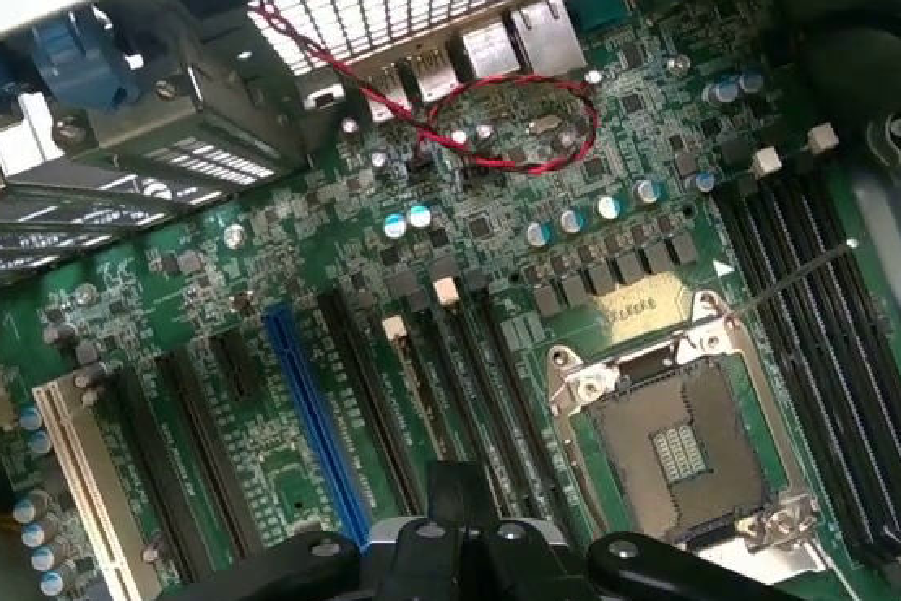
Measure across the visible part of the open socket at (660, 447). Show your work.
True span ~ 7.7 cm
Endpoints: (576, 479), (777, 404)
Span in pixels = sqrt((777 - 576)**2 + (479 - 404)**2) = 215 px
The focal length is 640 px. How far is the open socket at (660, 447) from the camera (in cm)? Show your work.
Depth = focal length * true span / span in pixels = 640 * 7.7 / 215 = 22.9 cm
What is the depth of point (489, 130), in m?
0.22
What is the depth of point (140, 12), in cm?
11.7
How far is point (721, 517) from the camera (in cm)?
22.7
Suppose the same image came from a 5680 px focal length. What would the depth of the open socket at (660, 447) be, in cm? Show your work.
Depth = focal length * true span / span in pixels = 5680 * 7.7 / 215 = 203.4 cm
